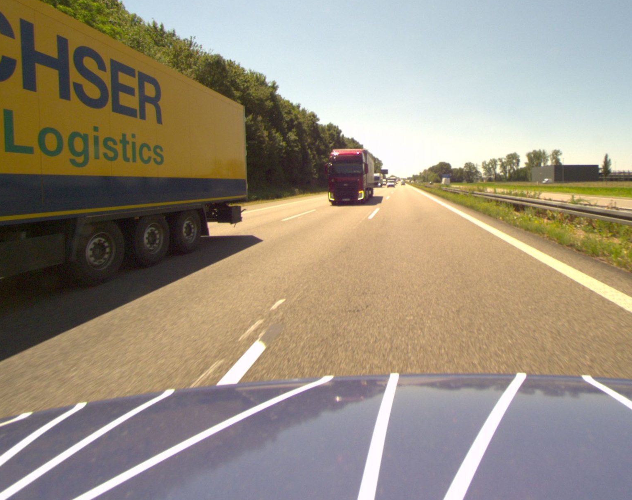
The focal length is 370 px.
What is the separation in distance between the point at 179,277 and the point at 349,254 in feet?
11.1

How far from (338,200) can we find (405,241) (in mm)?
15992

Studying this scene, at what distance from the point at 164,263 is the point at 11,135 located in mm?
3763

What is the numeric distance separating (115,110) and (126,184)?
1.26 metres

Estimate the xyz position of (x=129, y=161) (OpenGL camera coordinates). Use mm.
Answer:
(-3120, 1586, -7181)

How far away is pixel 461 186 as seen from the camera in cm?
3002

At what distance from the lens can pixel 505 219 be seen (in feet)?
41.7

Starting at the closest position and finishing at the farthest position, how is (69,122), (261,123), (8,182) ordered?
(8,182), (69,122), (261,123)

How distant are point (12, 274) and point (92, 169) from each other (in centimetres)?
182

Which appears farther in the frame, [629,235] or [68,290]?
[629,235]

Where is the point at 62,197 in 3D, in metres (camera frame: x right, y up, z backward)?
(-3.38, 0.80, -6.00)

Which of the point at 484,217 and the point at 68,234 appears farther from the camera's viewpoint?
the point at 484,217

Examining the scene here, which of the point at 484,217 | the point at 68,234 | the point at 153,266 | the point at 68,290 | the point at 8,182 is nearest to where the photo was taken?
the point at 8,182

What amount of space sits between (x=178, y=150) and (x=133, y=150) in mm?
1388

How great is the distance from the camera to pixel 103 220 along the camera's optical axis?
6728 millimetres

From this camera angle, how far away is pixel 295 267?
7.88 m

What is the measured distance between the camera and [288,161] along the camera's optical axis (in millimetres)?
54178

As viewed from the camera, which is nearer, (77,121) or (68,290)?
(77,121)

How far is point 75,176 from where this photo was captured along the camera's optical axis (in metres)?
6.14

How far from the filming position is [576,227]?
986 cm

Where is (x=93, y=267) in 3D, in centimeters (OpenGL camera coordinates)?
(-330, -18, -678)

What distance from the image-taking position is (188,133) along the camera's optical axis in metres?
8.90

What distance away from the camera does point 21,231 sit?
5483mm
